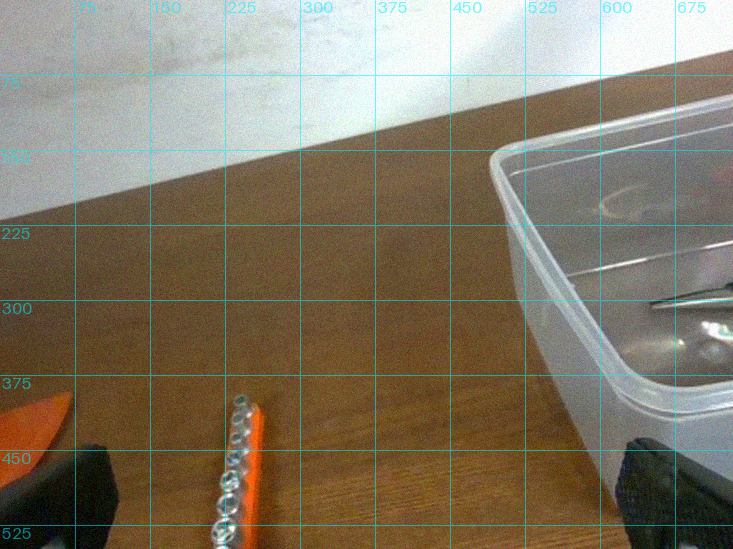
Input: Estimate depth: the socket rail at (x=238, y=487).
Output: The socket rail at (x=238, y=487) sits about 267 millimeters away.
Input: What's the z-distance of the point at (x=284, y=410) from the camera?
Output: 318 millimeters or so.
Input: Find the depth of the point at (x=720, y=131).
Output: 292 millimeters or so.
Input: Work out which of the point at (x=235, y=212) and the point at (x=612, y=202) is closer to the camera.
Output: It's the point at (x=612, y=202).
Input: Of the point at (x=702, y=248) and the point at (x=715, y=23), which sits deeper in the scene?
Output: My answer is the point at (x=715, y=23).
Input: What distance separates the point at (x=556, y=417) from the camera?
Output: I'd estimate 275 millimeters.
